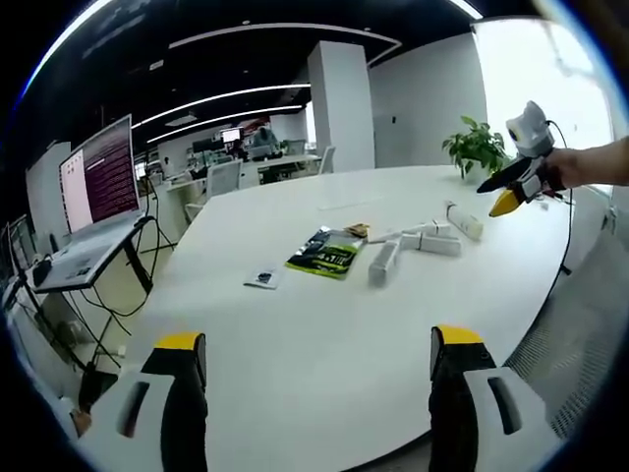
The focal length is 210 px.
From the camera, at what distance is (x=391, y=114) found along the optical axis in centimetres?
325.7

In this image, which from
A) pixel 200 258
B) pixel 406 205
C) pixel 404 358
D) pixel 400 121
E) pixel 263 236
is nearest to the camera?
pixel 404 358

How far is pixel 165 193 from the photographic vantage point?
2019 millimetres

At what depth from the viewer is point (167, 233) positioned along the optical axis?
2.219 metres

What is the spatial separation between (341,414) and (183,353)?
15.7cm

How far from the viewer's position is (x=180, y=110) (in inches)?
151.83

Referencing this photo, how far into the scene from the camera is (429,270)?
1.029ft

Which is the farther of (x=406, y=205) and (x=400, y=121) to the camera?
(x=400, y=121)

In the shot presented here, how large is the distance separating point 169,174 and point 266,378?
595.7 centimetres

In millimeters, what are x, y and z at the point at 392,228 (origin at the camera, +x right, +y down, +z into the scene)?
(161, -16, 432)

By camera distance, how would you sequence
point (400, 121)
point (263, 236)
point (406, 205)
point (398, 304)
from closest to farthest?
point (398, 304) < point (263, 236) < point (406, 205) < point (400, 121)

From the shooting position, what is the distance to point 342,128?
2.814 m

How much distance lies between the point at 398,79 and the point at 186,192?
388.7 centimetres

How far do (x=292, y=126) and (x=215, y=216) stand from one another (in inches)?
226.96

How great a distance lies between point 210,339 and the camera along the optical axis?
0.228m

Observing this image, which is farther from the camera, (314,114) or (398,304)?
(314,114)

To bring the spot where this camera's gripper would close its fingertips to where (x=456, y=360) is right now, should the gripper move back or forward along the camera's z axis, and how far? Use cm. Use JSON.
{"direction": "back", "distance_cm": 6.1}

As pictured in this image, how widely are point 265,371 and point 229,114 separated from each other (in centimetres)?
664.2

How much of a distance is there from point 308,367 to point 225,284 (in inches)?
8.62

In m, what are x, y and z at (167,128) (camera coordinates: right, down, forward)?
(-4.511, -3.222, 4.390)

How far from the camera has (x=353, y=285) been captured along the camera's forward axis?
311 mm

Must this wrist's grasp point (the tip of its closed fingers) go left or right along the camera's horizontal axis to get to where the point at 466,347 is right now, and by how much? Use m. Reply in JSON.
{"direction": "right", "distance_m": 0.072}

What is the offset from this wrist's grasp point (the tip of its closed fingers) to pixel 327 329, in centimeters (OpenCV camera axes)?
(1.4, 6.6, 11.6)

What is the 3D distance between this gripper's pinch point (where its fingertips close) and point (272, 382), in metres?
0.125

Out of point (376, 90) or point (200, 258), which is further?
point (376, 90)

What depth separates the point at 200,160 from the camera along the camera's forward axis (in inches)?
191.98

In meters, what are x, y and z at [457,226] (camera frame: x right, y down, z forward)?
(0.346, -0.023, 0.434)
